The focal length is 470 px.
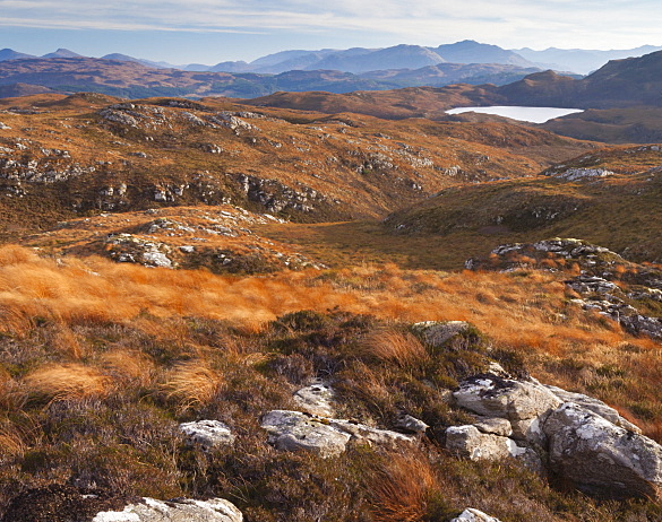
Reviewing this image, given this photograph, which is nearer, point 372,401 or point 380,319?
point 372,401

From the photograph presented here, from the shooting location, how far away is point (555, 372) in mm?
11687

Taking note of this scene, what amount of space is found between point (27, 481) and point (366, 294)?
16482mm

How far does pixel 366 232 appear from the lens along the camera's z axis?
2684 inches

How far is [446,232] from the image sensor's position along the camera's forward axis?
5965 cm

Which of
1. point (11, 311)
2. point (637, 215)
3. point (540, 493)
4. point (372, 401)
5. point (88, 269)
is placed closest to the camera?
point (540, 493)

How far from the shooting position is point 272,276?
29.8 m

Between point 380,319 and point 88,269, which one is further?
point 88,269

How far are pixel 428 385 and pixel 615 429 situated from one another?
10.7 ft

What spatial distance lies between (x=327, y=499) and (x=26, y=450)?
3338 millimetres

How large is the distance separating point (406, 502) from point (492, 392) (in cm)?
352

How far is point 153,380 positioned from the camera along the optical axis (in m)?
7.66

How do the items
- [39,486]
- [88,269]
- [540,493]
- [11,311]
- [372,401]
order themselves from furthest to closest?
[88,269], [11,311], [372,401], [540,493], [39,486]

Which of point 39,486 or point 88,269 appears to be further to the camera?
point 88,269

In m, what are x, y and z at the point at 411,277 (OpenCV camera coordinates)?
(5.13, 1.09, 28.67)

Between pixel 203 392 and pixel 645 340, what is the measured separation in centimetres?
1850

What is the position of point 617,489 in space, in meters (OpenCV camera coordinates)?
(4.35, 3.49, 6.24)

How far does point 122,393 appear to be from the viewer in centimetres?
713

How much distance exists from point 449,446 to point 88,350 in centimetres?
633

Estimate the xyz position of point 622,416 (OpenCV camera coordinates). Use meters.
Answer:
(6.61, 3.52, 9.41)

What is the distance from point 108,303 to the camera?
39.6ft

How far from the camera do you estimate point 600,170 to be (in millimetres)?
70682

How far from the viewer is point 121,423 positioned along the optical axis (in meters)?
6.41
